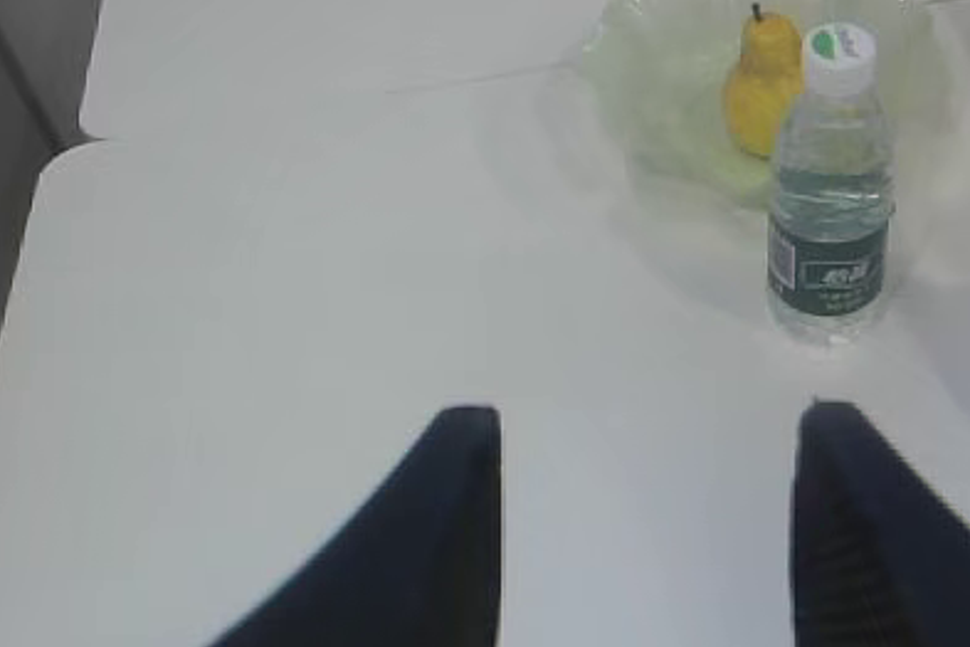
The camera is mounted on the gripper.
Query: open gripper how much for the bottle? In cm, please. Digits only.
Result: 5.4
